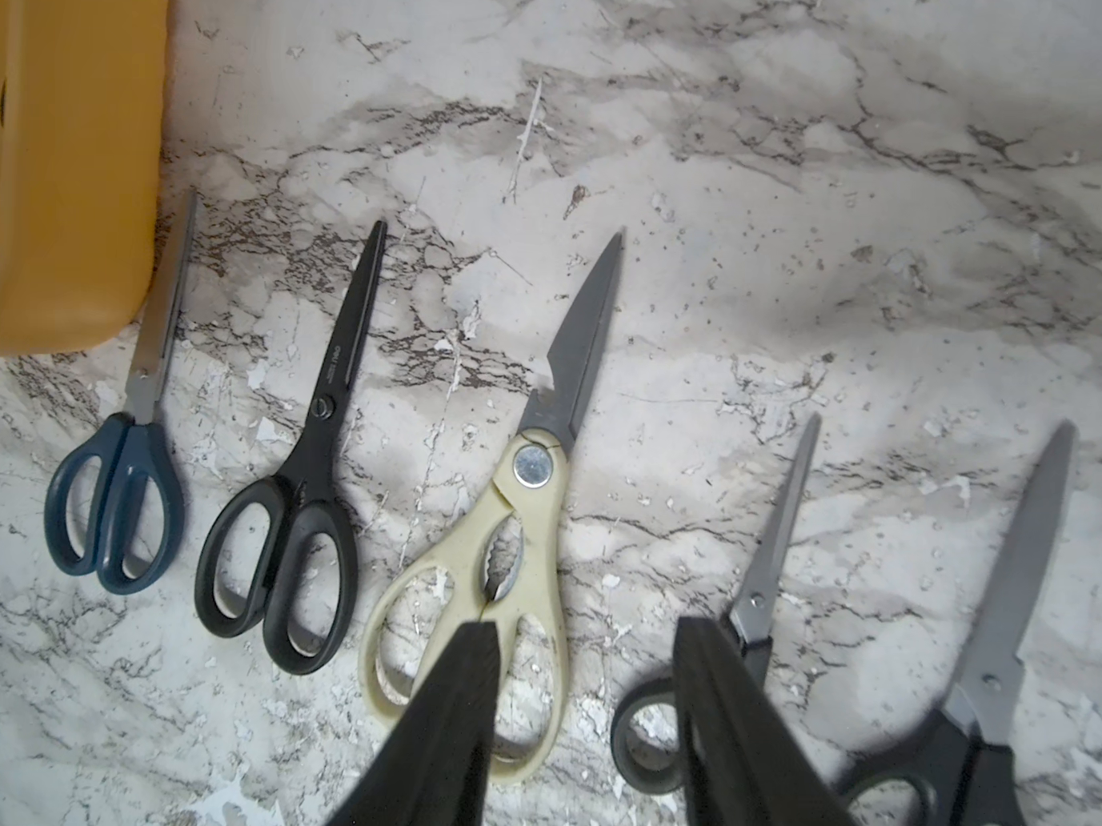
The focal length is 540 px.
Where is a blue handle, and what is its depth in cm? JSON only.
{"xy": [106, 442], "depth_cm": 23.9}
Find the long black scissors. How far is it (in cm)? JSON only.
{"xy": [954, 759], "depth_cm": 17.3}
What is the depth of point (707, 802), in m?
0.077
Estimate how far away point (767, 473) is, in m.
0.193
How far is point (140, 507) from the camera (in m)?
0.245
